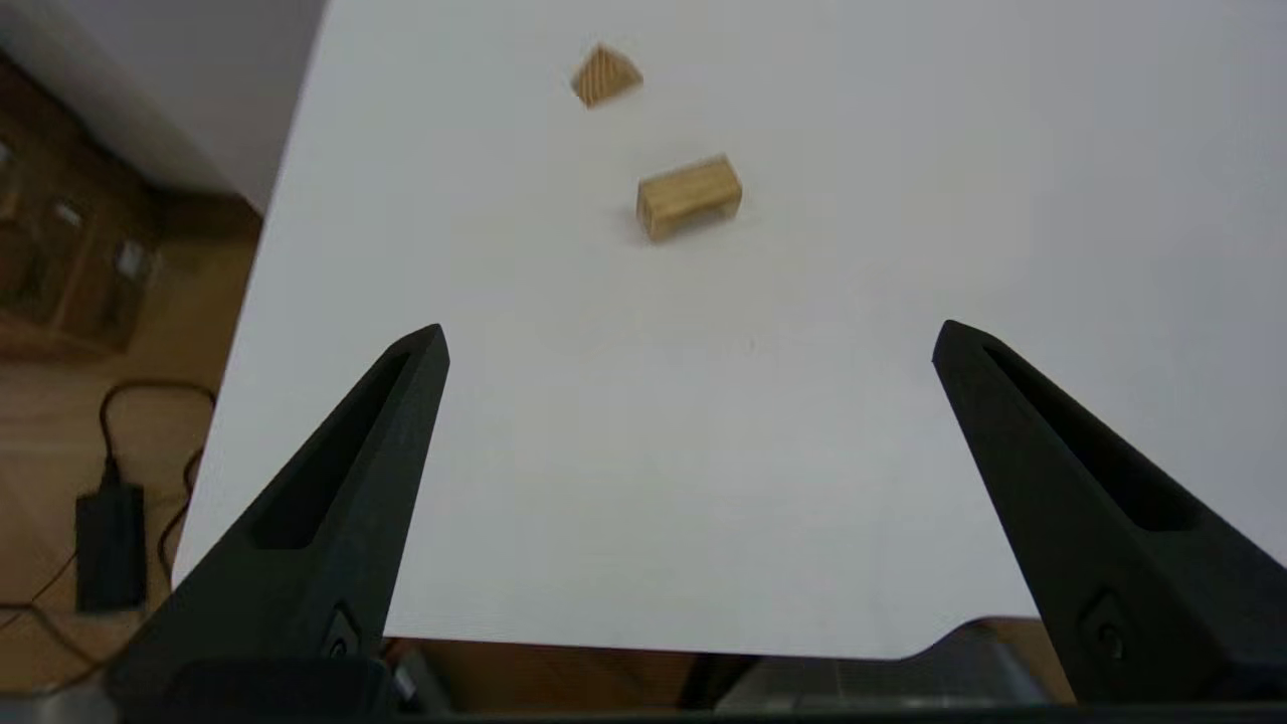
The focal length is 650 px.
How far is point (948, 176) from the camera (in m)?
0.452
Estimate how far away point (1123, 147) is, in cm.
47.1
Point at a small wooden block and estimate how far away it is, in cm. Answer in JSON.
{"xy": [695, 192], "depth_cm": 40.0}
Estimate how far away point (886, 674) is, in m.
0.356
